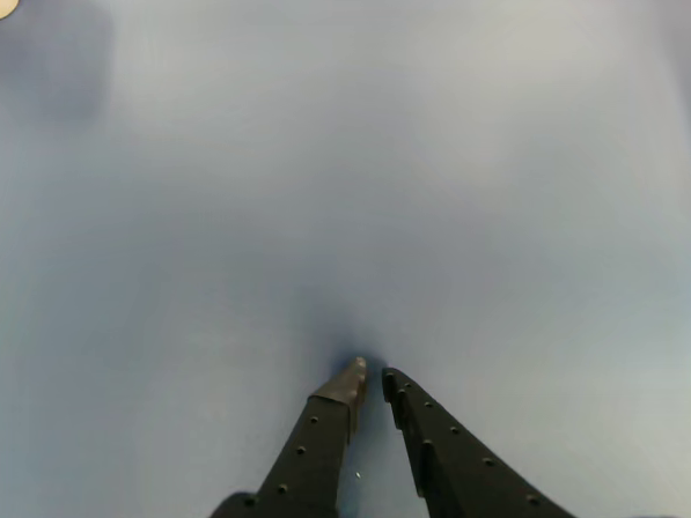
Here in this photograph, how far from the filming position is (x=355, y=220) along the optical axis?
0.126 m

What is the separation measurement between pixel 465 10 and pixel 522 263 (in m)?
0.117

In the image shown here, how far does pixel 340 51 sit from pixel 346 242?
8.7 cm

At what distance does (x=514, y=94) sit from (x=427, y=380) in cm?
13.4

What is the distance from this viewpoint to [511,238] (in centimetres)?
13.0

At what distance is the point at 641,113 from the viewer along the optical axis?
5.36 inches

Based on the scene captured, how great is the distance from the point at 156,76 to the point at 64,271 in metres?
0.096

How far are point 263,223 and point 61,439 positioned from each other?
0.415ft

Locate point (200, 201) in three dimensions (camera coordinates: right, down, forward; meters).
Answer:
(-0.064, -0.025, 0.123)

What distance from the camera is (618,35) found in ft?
0.448

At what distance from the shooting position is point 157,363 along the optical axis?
4.58 inches

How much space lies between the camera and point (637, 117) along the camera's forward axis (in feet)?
0.447

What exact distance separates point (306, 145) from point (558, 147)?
113 millimetres

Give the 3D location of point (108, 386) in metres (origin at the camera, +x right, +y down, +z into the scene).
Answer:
(-0.101, 0.055, 0.114)

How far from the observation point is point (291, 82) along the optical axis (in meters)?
0.129

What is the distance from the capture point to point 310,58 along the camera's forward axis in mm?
130

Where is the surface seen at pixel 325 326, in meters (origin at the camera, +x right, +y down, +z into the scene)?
(-0.009, 0.030, 0.122)

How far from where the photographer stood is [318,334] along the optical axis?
12.2cm
